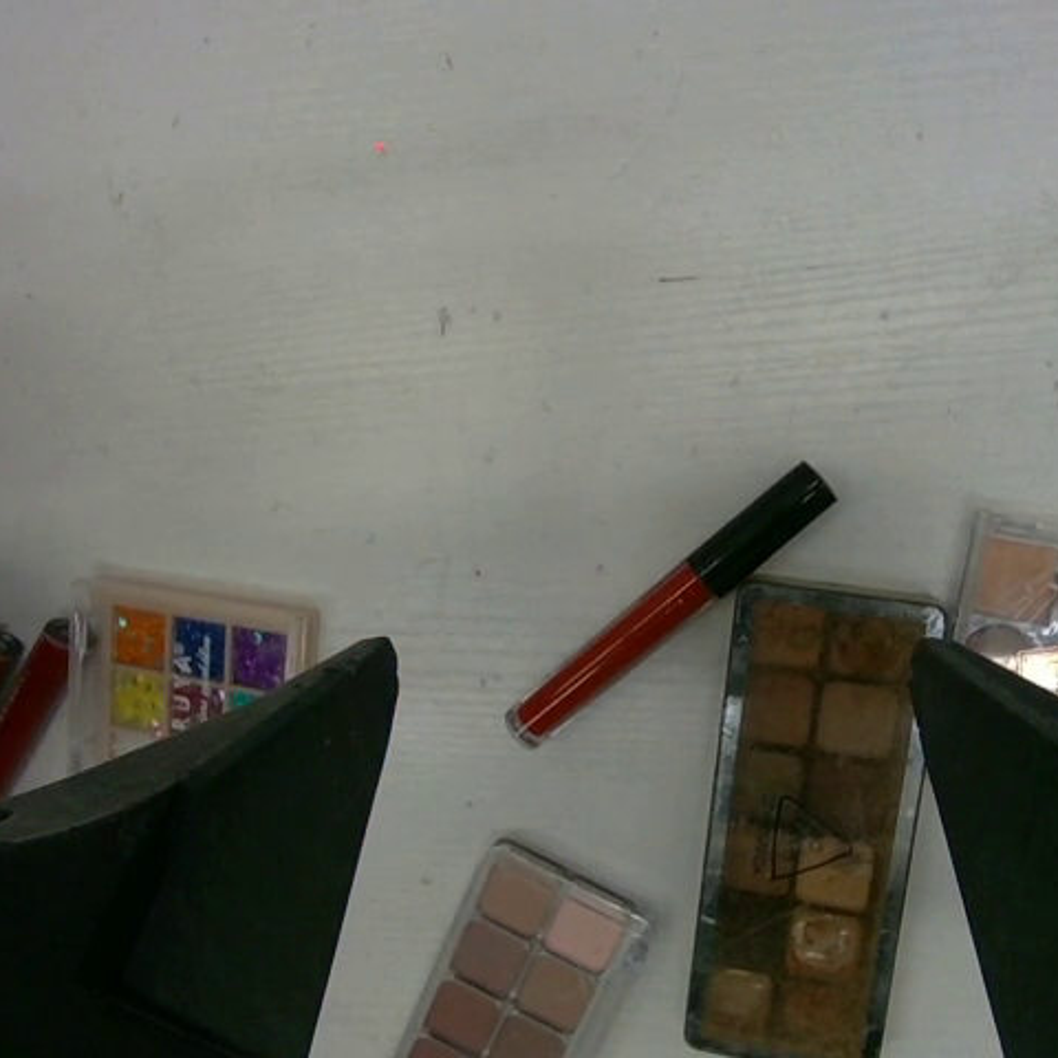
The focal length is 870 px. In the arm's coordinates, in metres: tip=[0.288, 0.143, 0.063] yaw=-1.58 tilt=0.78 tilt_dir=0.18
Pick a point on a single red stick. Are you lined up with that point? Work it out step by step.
Single red stick: at (671, 600)
Spot straight below the gripper: (701, 607)
Gap right in the picture ≈ -0.008 m
Gap up in the picture ≈ 0.001 m
Picture right, in the arm's axes = (cos(yaw), sin(yaw)) = (cos(-1.58), sin(-1.58)) = (-0.009, -1.000)
Picture up, in the arm's axes = (-sin(yaw), cos(yaw)) = (1.000, -0.009)
Move = gap right × picture right + gap up × picture up = -0.008 × (-0.009, -1.000) + 0.001 × (1.000, -0.009) = (0.001, 0.008) m
Goal = tip + move = (0.288, 0.143) + (0.001, 0.008) = (0.289, 0.151) m
Distance to move = √(0.001² + 0.008²) = 0.008 m
Lined up (within 0.02 m)? 0.008 < 0.02, so yes
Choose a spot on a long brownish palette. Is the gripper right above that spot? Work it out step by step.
Long brownish palette: at (807, 816)
Spot straight below the gripper: (701, 607)
Gap right in the picture ≈ 0.027 m
Gap up in the picture ≈ -0.056 m
Picture right, in the arm's axes = (cos(yaw), sin(yaw)) = (cos(-1.58), sin(-1.58)) = (-0.009, -1.000)
Picture up, in the arm's axes = (-sin(yaw), cos(yaw)) = (1.000, -0.009)
Move = gap right × picture right + gap up × picture up = 0.027 × (-0.009, -1.000) + (-0.056) × (1.000, -0.009) = (-0.056, -0.026) m
Goal = tip + move = (0.288, 0.143) + (-0.056, -0.026) = (0.232, 0.117) m
Distance to move = √((-0.056)² + (-0.026)²) = 0.062 m
Lined up (within 0.02 m)? 0.062 ≥ 0.02, so no
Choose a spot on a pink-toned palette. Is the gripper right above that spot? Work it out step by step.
Pink-toned palette: at (527, 959)
Spot straight below the gripper: (701, 607)
Gap right in the picture ≈ -0.051 m
Gap up in the picture ≈ -0.102 m
Picture right, in the arm's axes = (cos(yaw), sin(yaw)) = (cos(-1.58), sin(-1.58)) = (-0.009, -1.000)
Picture up, in the arm's axes = (-sin(yaw), cos(yaw)) = (1.000, -0.009)
Move = gap right × picture right + gap up × picture up = -0.051 × (-0.009, -1.000) + (-0.102) × (1.000, -0.009) = (-0.102, 0.052) m
Goal = tip + move = (0.288, 0.143) + (-0.102, 0.052) = (0.186, 0.195) m
Distance to move = √((-0.102)² + 0.052²) = 0.114 m
Lined up (within 0.02 m)? 0.114 ≥ 0.02, so no
